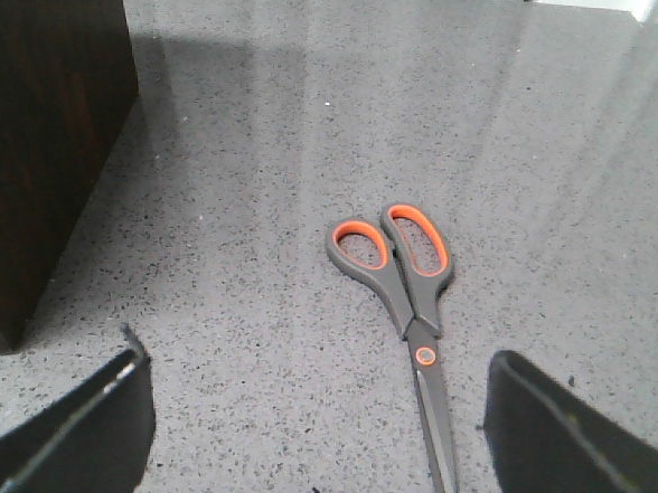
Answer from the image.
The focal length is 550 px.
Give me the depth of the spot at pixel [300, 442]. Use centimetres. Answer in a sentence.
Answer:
In this image, the depth of the spot at pixel [300, 442] is roughly 26.9 cm.
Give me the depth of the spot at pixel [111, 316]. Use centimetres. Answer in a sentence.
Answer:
In this image, the depth of the spot at pixel [111, 316] is roughly 30.8 cm.
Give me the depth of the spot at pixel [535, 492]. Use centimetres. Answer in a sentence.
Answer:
In this image, the depth of the spot at pixel [535, 492] is roughly 9.2 cm.
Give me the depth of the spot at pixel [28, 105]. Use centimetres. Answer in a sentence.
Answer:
In this image, the depth of the spot at pixel [28, 105] is roughly 27.8 cm.
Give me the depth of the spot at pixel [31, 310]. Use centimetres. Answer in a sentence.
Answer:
In this image, the depth of the spot at pixel [31, 310] is roughly 30.2 cm.
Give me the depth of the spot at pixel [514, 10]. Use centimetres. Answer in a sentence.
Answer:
In this image, the depth of the spot at pixel [514, 10] is roughly 62.6 cm.
